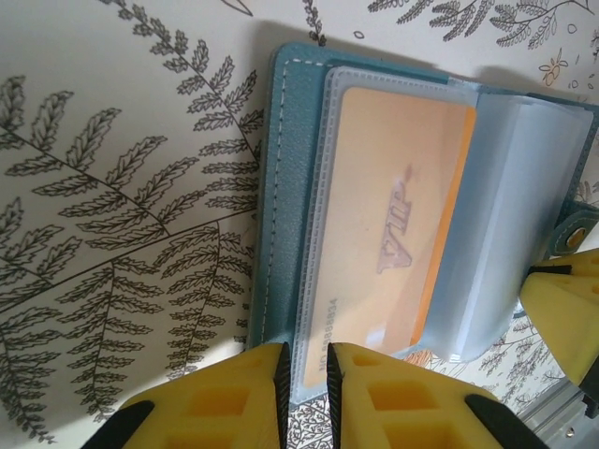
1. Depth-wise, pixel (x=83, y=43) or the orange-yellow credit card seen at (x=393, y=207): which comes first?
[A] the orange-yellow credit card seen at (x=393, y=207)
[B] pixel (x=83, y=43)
B
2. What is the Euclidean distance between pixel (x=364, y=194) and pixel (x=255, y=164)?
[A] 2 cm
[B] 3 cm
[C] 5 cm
B
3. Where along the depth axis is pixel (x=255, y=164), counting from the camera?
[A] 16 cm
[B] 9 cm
B
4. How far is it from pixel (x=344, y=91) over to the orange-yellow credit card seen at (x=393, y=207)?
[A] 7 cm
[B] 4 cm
B
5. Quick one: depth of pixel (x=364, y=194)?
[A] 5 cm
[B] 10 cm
B
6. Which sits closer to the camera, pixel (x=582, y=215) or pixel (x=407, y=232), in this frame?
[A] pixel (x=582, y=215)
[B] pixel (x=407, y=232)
B
